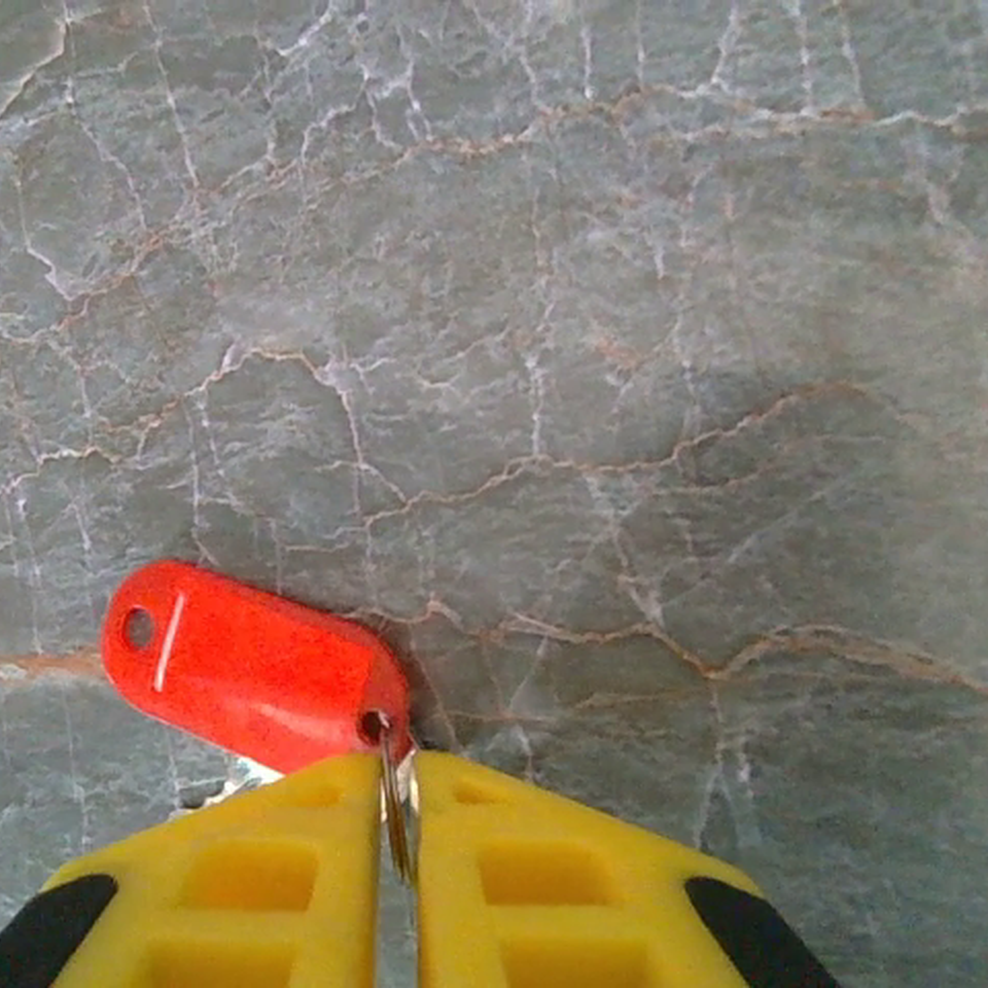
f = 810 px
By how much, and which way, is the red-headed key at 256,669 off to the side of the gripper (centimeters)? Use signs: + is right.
-2
